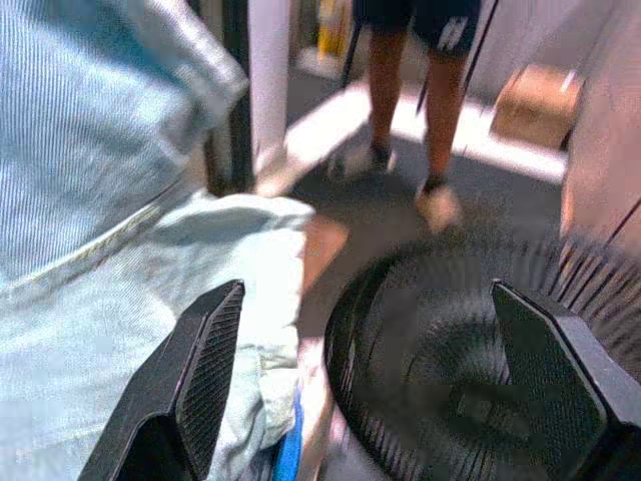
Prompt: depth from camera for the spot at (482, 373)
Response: About 34.7cm

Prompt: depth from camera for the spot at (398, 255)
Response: About 34.7cm

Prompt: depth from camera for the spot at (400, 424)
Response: About 40.7cm

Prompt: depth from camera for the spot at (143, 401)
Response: About 6.9cm

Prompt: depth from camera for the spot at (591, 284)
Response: About 28.8cm

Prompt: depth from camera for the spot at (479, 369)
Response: About 34.8cm

